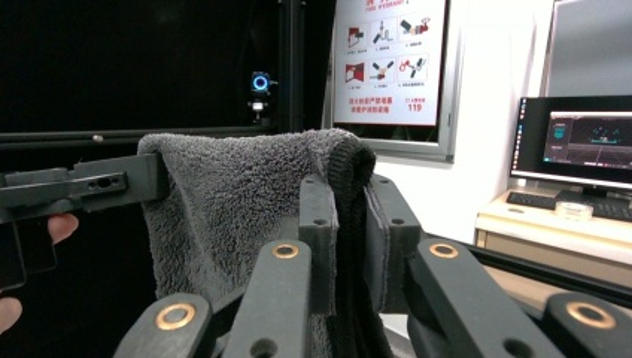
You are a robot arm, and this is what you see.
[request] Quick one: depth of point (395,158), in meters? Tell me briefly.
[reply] Depth: 1.384m.
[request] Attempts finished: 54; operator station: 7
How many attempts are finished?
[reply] 54 attempts are finished.
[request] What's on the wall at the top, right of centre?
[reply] A poster with red writing and pictures
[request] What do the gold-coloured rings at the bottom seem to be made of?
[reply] They seem to be made of metal, perhaps brass.
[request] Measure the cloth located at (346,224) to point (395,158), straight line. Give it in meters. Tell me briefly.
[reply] About 1.336m apart.
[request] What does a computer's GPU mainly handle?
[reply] Graphics and parallel calculations
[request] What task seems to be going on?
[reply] Grippers are holding up a grey towel, perhaps to fold it.
